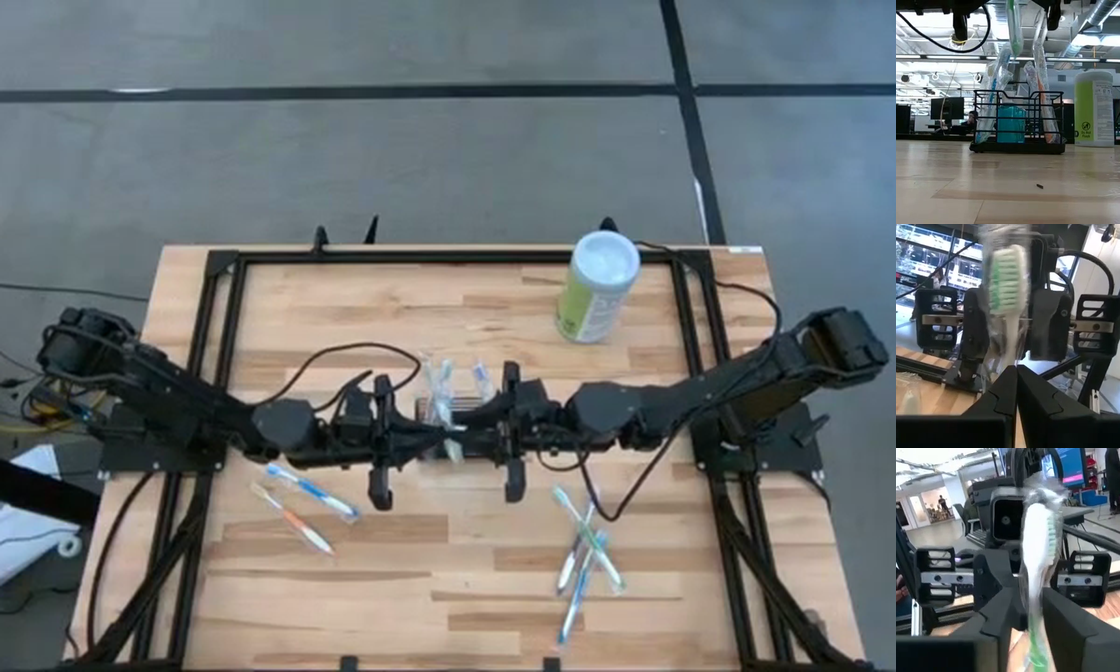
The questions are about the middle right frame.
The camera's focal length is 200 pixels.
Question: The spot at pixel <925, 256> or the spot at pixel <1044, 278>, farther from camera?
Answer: the spot at pixel <925, 256>

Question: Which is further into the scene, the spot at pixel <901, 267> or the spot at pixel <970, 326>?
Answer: the spot at pixel <901, 267>

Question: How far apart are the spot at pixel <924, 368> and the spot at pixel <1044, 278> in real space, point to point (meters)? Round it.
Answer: about 0.5 metres

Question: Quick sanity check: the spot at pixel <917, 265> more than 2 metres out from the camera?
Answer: yes

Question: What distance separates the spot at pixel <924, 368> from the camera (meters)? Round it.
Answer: about 0.6 metres

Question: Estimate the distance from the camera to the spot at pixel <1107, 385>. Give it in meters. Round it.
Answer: about 3.6 metres

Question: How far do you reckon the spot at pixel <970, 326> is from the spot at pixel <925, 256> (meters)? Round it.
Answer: about 4.6 metres

